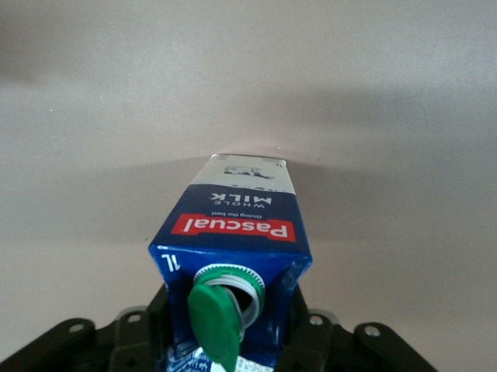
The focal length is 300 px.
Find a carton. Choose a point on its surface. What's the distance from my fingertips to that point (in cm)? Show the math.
Where the fingertips would meet: pixel (232, 302), depth ≈ 16.4 cm
Carton: pixel (233, 232), depth ≈ 13.2 cm
Forward = object depth − fingertip depth = 13.2 − 16.4 = -3.2 cm
Right of the fingertips ≈ 0.3 cm
Down from the fingertips ≈ -4.3 cm
Distance = √(forward² + right² + down²) = √((-3.2)² + 0.3² + (-4.3)²) = 5.4 cm
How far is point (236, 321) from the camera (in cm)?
11.2
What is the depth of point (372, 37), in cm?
26.5
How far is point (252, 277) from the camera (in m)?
0.121
